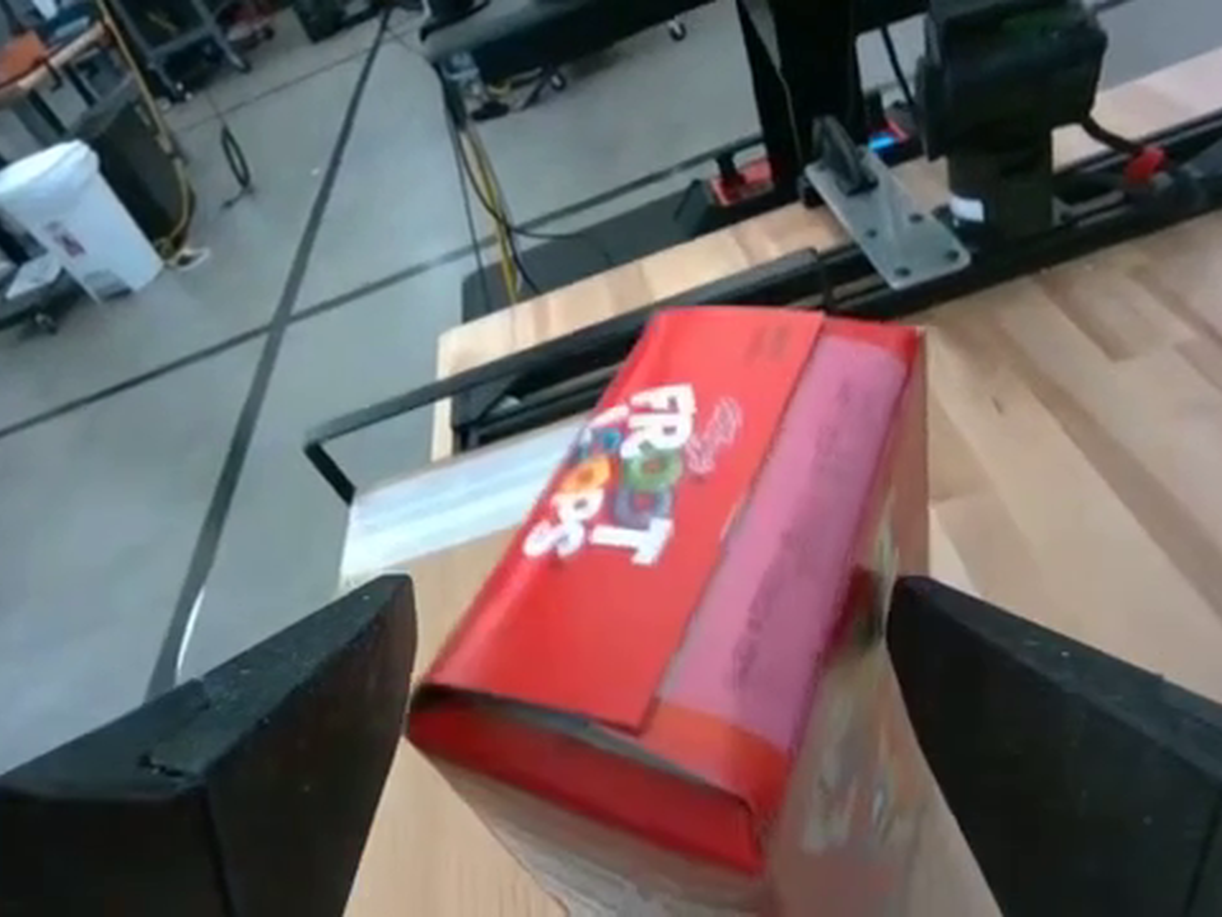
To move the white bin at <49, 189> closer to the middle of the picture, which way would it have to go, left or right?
right
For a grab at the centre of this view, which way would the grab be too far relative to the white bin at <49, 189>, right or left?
right
